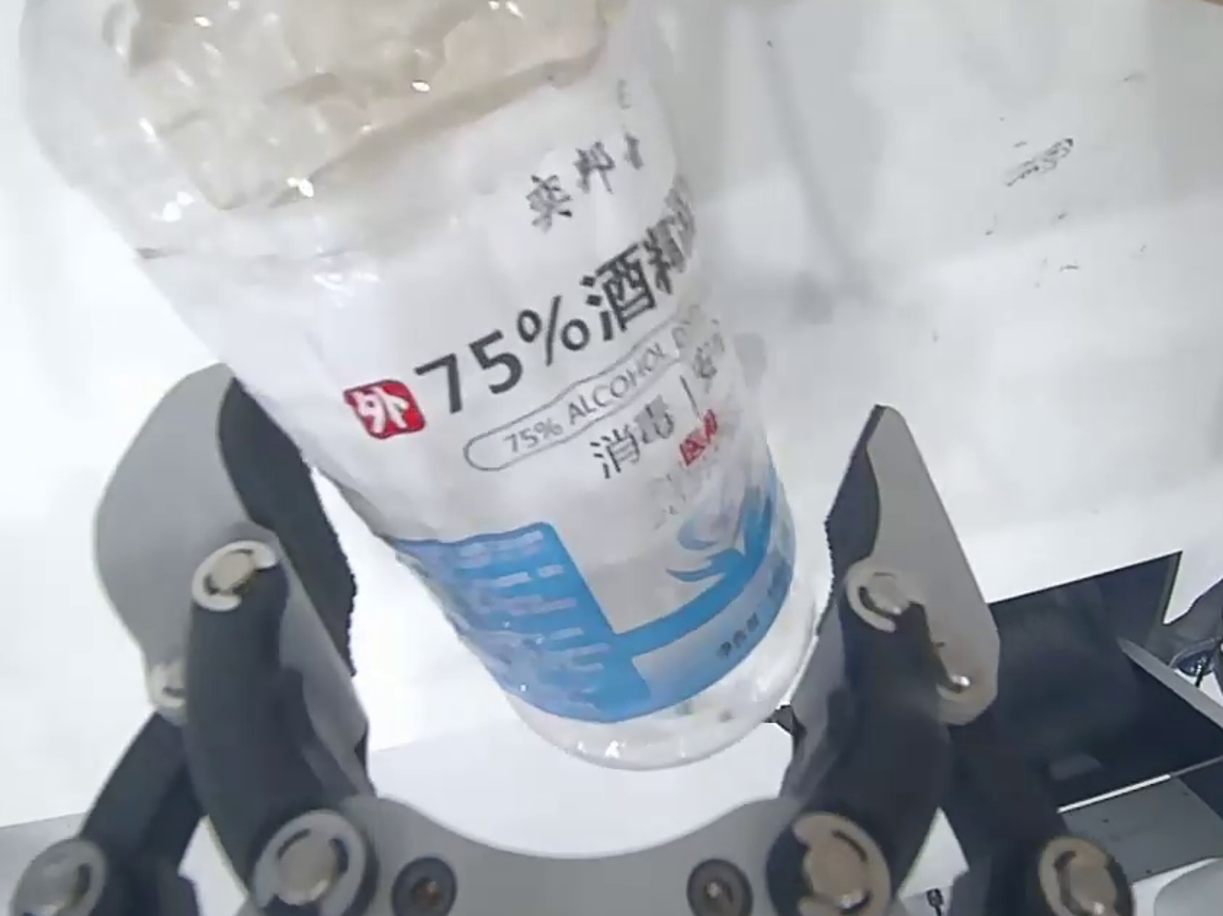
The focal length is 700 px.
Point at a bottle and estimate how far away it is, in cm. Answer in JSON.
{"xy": [330, 12], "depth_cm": 6.0}
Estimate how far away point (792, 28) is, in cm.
11.1
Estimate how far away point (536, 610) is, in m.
0.09
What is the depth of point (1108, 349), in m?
0.16
